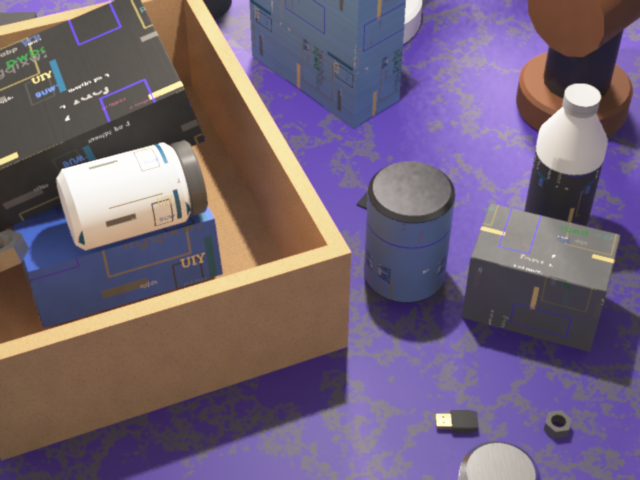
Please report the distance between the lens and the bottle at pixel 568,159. 993mm.
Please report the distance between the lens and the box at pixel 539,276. 947mm.
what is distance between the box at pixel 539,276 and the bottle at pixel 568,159 115mm.
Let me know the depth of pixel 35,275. 949mm.
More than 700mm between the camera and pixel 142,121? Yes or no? Yes.
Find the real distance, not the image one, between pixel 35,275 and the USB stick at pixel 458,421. 367mm.
